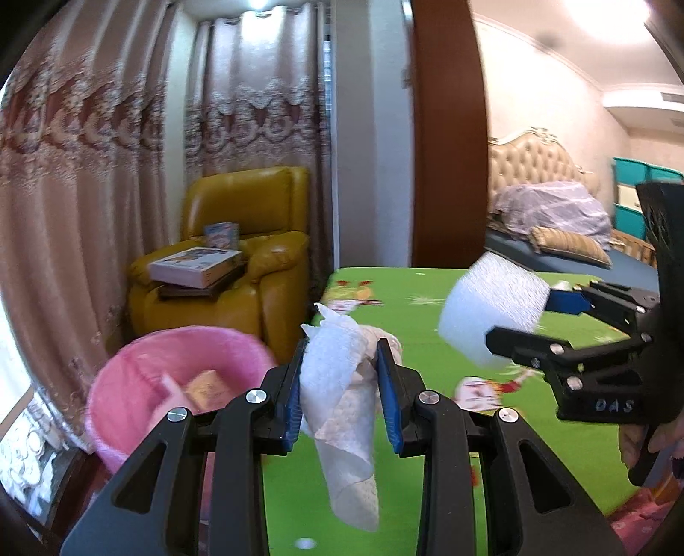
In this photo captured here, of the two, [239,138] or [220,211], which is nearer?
[220,211]

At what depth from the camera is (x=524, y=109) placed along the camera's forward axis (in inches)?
64.14

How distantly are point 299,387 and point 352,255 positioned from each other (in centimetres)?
164.2

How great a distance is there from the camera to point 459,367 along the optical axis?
0.290 m

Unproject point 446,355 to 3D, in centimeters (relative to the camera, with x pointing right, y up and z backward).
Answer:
(13.0, -9.4, -31.2)

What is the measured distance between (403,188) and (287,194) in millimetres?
799

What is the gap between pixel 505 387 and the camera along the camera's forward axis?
24.4cm

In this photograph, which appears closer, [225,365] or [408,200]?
[225,365]

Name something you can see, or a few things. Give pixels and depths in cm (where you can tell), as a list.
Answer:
- small orange packet [210,385]: 30.5 cm
- yellow leather armchair [273,273]: 101.3 cm
- green table [427,308]: 43.2 cm
- bed [551,213]: 140.0 cm
- block [491,308]: 14.0 cm
- pink bin [128,385]

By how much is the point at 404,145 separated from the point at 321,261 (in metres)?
1.147

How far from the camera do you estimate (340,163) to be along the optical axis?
148.8 centimetres

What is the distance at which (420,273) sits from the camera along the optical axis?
0.590 m

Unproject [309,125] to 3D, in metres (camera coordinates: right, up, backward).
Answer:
(-0.235, 1.045, -1.538)

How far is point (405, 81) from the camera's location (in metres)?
0.720

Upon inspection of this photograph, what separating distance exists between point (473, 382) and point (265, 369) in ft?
0.758

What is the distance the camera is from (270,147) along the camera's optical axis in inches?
63.66

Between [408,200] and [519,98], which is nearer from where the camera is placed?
[408,200]

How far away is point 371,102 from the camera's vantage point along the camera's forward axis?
132.9cm
